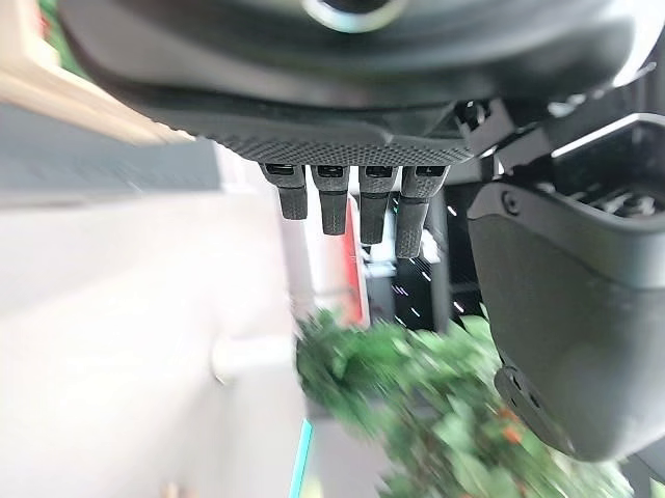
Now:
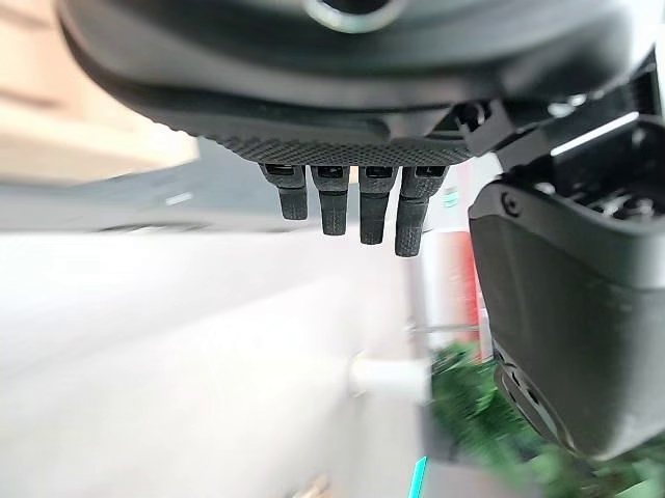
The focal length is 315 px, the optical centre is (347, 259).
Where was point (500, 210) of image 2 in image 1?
on the gripper
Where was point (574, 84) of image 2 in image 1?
on the gripper
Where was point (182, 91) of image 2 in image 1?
on the gripper
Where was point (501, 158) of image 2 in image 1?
on the gripper
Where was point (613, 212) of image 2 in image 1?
on the gripper
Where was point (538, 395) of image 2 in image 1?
on the gripper
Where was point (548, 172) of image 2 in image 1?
on the gripper
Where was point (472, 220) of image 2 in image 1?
on the gripper
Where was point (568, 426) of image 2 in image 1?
on the gripper
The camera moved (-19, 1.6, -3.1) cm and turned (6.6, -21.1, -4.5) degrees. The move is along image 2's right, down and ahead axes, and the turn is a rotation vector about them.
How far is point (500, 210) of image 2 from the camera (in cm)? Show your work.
In image 1: it moves with the camera, so can't triangulate
Depth by eye ≈ 7.1 cm
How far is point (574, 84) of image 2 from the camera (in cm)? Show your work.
In image 1: it moves with the camera, so can't triangulate
Depth by eye ≈ 4.8 cm
